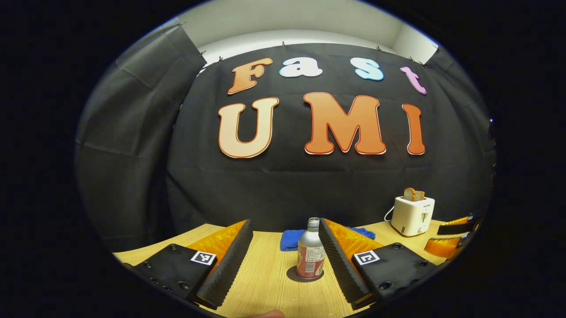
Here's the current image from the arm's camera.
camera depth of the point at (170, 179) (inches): 22.6
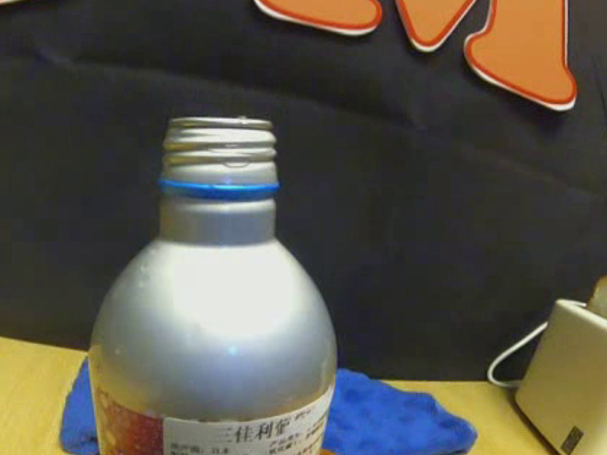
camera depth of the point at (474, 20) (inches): 15.5
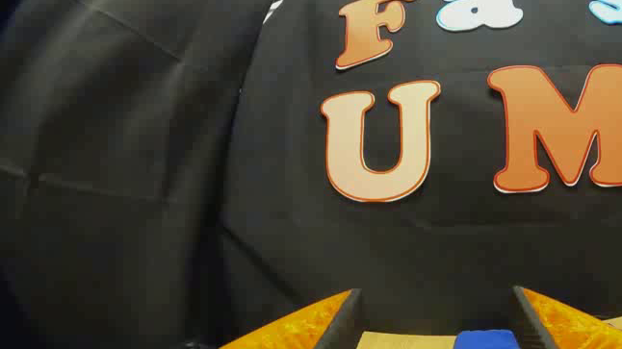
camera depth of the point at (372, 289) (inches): 25.0
